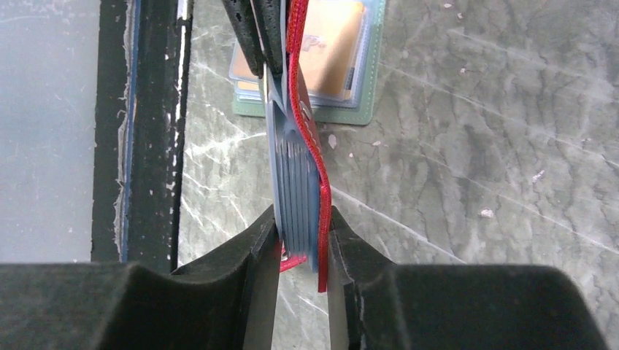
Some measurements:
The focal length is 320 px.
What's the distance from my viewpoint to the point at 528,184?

Roughly 152 mm

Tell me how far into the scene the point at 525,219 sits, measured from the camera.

Roughly 153 mm

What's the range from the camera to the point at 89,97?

Roughly 319 mm

